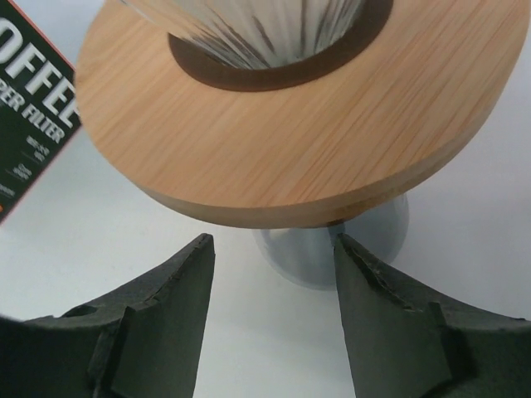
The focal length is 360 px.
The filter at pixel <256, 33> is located 0.09 meters from the end effector's fingertips.
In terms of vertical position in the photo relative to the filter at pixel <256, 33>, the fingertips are further down.
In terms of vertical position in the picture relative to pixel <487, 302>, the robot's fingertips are further up.
